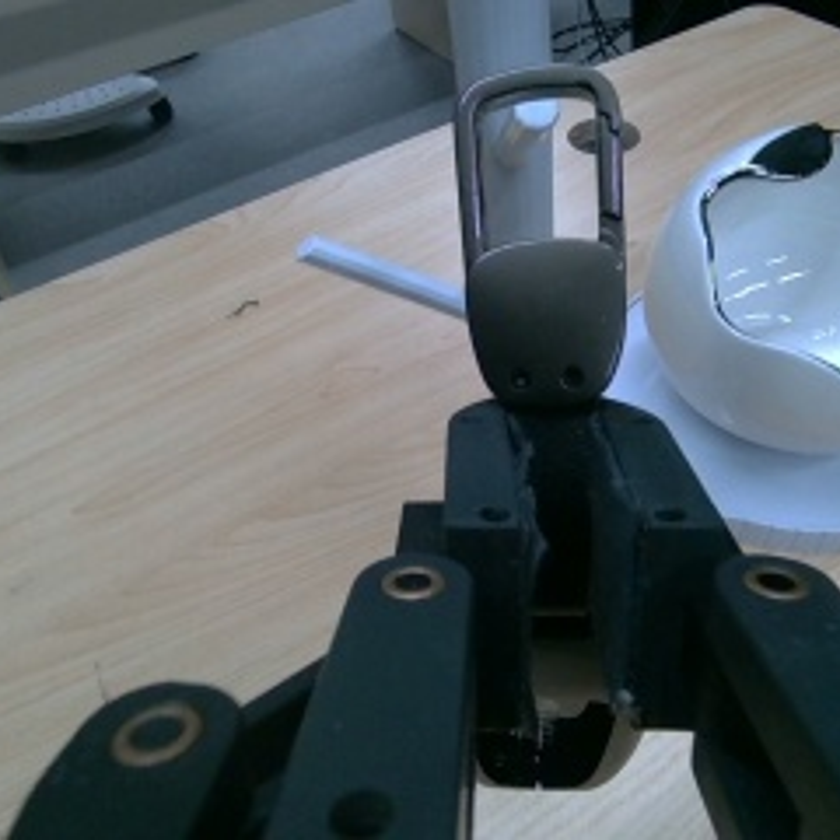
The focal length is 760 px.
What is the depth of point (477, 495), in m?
0.09
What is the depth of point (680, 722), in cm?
8.3
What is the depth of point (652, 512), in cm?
8.1
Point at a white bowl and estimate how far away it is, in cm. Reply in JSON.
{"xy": [824, 292], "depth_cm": 34.7}
